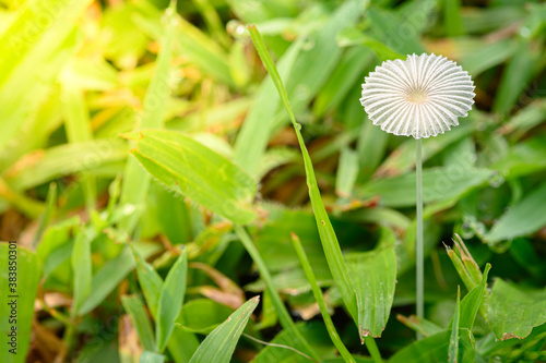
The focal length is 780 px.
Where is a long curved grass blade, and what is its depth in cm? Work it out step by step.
Position in the image: (315, 195)
Edges: (252, 25), (377, 359)
Span in the image = sqrt((377 - 252)^2 + (359 - 25)^2) = 357 px
Real span ≈ 6.4 cm
Distance = focal length * real span / span in the image = 780 * 6.4 / 357 = 14.0 cm
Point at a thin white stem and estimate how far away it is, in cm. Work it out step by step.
Position in the image: (419, 234)
Edges: (419, 138), (419, 337)
Span in the image = 337 - 138 = 199 px
Real span ≈ 3.7 cm
Distance = focal length * real span / span in the image = 780 * 3.7 / 199 = 14.5 cm
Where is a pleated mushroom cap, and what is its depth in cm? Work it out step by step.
Position in the image: (417, 95)
Edges: (360, 99), (473, 92)
Span in the image = sqrt((473 - 360)^2 + (99 - 92)^2) = 113 px
Real span ≈ 1.8 cm
Distance = focal length * real span / span in the image = 780 * 1.8 / 113 = 12.4 cm
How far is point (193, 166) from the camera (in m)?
0.16
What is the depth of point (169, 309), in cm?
15.2
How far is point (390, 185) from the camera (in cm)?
18.6
